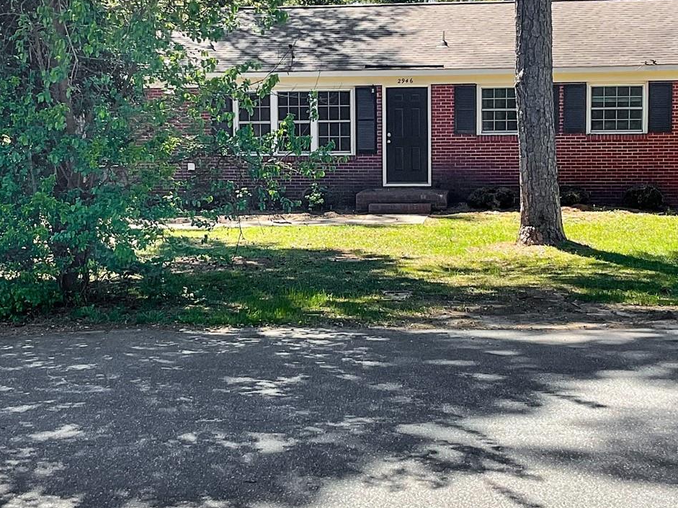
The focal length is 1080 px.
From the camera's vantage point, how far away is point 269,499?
5.46 metres

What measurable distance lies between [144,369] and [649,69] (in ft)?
49.0

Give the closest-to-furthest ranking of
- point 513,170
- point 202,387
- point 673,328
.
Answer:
point 202,387, point 673,328, point 513,170

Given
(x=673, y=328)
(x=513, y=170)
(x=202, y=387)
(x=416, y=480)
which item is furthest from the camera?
(x=513, y=170)

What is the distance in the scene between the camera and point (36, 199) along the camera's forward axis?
9448 mm

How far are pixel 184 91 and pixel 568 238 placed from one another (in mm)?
7273

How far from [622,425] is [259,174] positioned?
458 cm

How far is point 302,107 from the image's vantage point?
70.7 feet

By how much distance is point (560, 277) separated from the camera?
12241mm

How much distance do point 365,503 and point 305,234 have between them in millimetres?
11720

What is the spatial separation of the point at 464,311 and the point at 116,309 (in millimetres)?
3314

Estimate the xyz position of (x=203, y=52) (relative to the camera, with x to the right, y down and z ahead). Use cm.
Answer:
(-133, -197, 1044)

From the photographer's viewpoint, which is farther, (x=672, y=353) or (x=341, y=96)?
(x=341, y=96)

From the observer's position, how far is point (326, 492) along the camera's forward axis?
18.2 feet

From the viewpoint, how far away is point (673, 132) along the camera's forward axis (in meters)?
20.9

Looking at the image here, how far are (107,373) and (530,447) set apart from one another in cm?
334

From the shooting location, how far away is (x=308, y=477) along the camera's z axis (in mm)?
5759

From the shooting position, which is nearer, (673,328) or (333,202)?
(673,328)

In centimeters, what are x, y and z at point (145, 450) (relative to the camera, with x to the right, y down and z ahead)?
(-110, 110, 624)

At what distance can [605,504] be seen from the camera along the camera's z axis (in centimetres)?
532

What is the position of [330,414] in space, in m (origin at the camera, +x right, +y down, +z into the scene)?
(-0.06, 0.99, 6.86)

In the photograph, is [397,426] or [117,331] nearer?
[397,426]

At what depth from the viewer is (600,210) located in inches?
775
